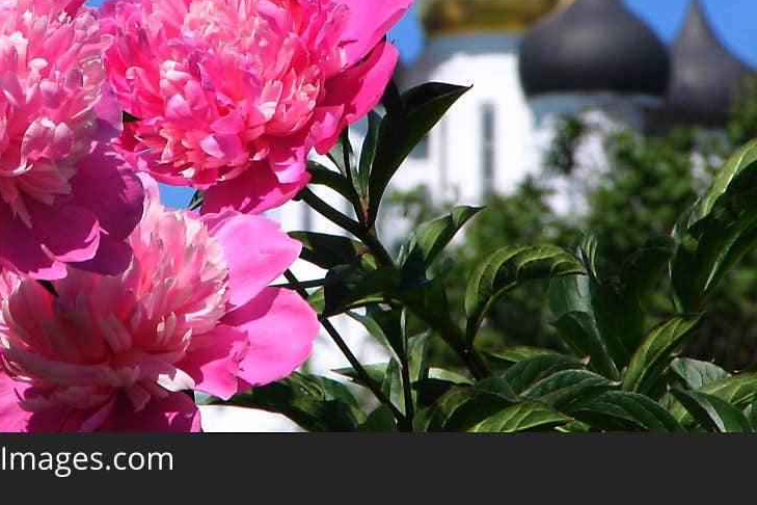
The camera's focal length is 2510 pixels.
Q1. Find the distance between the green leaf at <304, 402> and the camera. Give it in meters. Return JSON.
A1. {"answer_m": 1.065}

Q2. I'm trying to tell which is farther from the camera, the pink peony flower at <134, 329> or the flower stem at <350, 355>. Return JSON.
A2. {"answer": "flower stem"}

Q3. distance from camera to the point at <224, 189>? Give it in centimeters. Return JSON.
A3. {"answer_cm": 99.5}

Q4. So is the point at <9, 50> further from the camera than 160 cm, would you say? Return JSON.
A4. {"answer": false}

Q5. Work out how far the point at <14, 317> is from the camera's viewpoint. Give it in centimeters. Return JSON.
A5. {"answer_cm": 90.9}

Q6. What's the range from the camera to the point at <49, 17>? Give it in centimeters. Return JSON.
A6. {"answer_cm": 87.9}

